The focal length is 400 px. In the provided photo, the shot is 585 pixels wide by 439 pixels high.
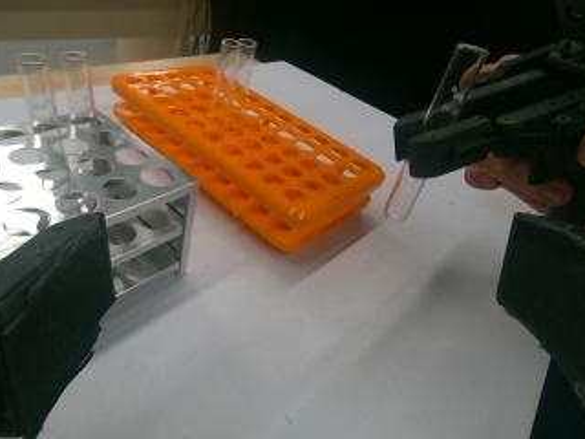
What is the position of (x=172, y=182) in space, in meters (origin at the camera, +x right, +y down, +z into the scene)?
(-0.067, -0.021, 0.216)

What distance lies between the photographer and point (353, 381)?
0.772 ft

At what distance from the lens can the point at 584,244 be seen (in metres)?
0.076

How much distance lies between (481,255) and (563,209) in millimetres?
128

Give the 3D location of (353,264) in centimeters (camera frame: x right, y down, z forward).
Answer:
(4.8, 3.5, 31.9)

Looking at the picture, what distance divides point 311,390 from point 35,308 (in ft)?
0.620

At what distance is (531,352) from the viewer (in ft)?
0.964

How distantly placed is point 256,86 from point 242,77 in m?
0.253

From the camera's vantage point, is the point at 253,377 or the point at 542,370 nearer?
the point at 253,377

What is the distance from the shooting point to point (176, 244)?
246mm

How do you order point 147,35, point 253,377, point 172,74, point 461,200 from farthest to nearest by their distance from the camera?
point 147,35 → point 461,200 → point 172,74 → point 253,377

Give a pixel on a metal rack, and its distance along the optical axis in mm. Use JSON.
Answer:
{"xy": [13, 183], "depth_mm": 180}

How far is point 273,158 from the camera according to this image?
322 millimetres

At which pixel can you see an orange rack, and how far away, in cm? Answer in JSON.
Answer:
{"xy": [260, 156], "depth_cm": 31.4}

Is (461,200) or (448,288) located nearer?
(448,288)

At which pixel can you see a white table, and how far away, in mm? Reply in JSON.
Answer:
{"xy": [315, 348], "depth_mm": 246}

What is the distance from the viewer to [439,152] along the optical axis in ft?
0.666

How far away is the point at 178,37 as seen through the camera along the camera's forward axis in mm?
1765

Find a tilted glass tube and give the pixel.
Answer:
(404, 194)

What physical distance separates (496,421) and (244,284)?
0.173 m

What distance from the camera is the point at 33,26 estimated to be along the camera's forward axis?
1.328 meters
